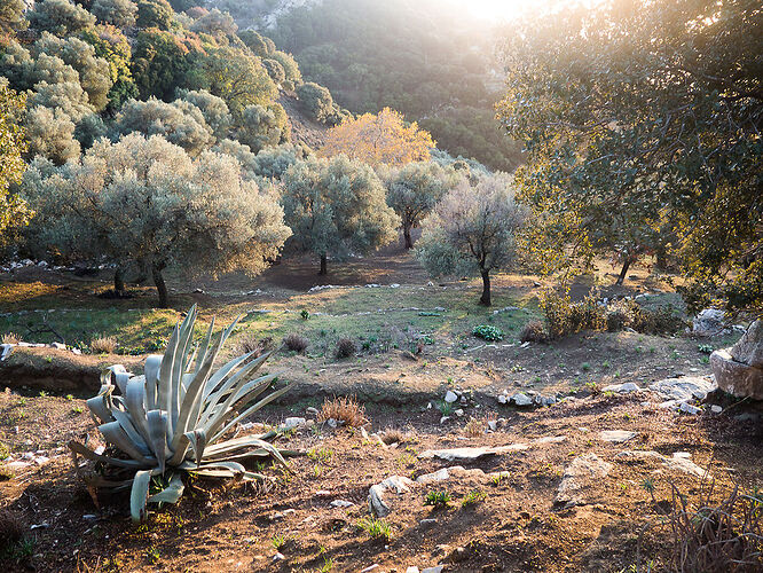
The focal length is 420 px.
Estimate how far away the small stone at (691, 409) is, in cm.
547.1
